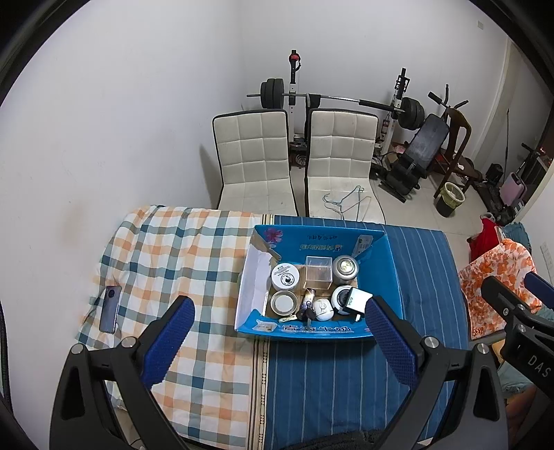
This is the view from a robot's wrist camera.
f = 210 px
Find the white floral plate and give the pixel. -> I don't see the white floral plate anywhere in the frame.
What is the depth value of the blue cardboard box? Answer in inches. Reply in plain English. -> The depth is 17.4 inches.
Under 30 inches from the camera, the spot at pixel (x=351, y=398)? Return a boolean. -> True
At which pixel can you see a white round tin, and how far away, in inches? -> (x=285, y=276), 19.9 inches
